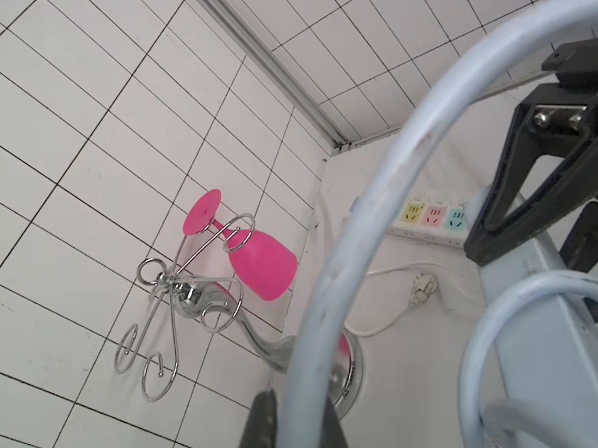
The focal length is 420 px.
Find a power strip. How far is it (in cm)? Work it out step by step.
Location: (432, 219)
Endpoints: (425, 241), (436, 191)
Size in the image = sqrt((436 - 425)**2 + (241 - 191)**2) = 51 px
True size ~ 7.6 cm
Depth = focal length * true size / size in the image = 420 * 7.6 / 51 = 62.6 cm
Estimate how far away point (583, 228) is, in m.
0.216
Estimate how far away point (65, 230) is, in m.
0.565
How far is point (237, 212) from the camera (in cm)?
78.3
